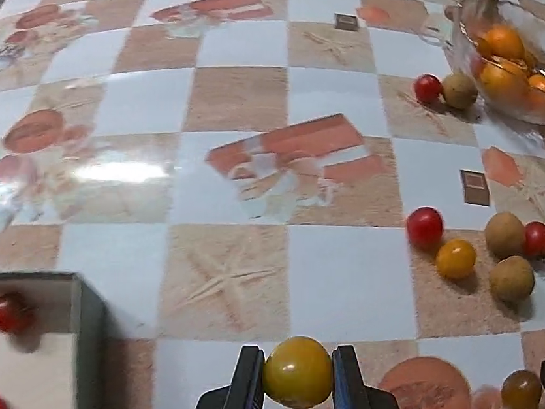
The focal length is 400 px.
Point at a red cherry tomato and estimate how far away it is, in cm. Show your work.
Pixel: (423, 222)
Endpoints: (424, 207), (424, 249)
Size in pixels = 249 - 207 = 42 px
Physical size ≈ 2.3 cm
Depth = focal length × physical size / size in pixels = 400 × 2.3 / 42 = 21.9 cm
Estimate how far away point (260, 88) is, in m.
0.257
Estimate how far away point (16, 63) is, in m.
0.262
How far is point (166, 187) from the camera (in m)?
0.222
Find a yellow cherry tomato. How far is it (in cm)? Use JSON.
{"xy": [299, 375], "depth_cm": 11.0}
